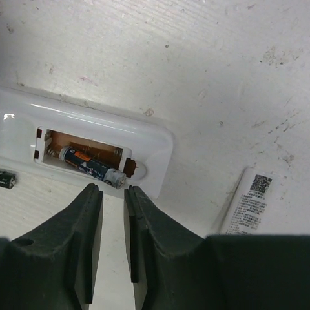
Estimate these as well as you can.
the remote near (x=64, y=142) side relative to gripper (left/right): left
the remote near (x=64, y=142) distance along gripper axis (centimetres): 3.2
